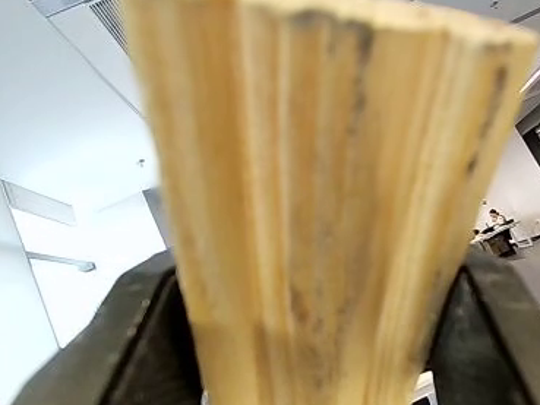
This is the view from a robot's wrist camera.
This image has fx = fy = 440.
point (356, 231) camera distance: 6.1 centimeters
spatial distance point (445, 253) to point (351, 350): 2.1 centimeters
point (356, 231) to point (413, 291) straight line: 1.5 centimeters
point (351, 350) depth (from camera): 7.0 centimeters
point (122, 318) depth (from camera): 6.8 centimeters
